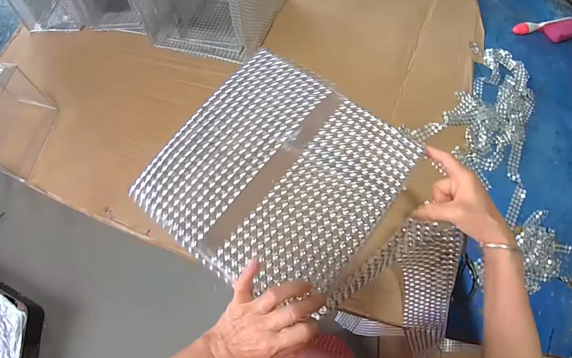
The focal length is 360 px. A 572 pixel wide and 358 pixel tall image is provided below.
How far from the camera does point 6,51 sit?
829 millimetres

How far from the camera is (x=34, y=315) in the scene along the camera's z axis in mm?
1132

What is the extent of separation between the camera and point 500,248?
0.34 meters

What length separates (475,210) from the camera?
1.153 ft

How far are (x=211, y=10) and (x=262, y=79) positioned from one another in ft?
1.63

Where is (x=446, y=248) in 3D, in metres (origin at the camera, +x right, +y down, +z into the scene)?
(0.206, 0.089, 0.427)

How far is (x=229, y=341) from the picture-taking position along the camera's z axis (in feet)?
1.11

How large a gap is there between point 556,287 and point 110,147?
38.06 inches

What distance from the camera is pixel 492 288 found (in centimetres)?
34.4

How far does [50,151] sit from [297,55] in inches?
23.97

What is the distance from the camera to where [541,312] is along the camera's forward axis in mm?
540

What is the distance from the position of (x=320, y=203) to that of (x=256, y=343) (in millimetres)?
163

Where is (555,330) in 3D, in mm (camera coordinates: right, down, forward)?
(525, 296, 517)

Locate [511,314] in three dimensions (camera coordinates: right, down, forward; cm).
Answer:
(24.2, 14.6, 31.6)

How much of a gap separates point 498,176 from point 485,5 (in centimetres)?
55.2

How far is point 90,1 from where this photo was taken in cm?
74.0

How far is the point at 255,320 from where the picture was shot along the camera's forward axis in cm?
32.6
